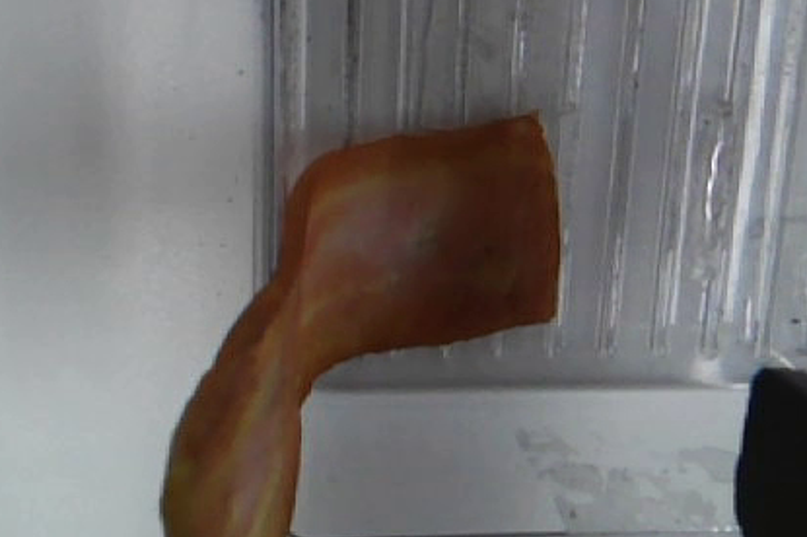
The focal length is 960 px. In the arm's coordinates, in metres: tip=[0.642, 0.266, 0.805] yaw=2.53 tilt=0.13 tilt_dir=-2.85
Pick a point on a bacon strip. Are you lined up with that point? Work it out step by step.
Bacon strip: at (378, 273)
Going straight down, the gripper lands at: (323, 280)
Offset right in the picture ≈ 0.011 m
Offset up in the picture ≈ -0.002 m
Picture right, in the arm's axes = (cos(yaw), sin(yaw)) = (cos(2.53), sin(2.53)) = (-0.819, 0.574)
Picture up, in the arm's axes = (-sin(yaw), cos(yaw)) = (-0.574, -0.819)
Move = offset right × picture right + offset up × picture up = 0.011 × (-0.819, 0.574) + (-0.002) × (-0.574, -0.819) = (-0.008, 0.008) m
New position = tip + move = (0.642, 0.266) + (-0.008, 0.008) = (0.634, 0.274) m
Distance to move = √((-0.008)² + 0.008²) = 0.011 m
Lined up (within 0.02 m)? 0.011 < 0.02, so yes
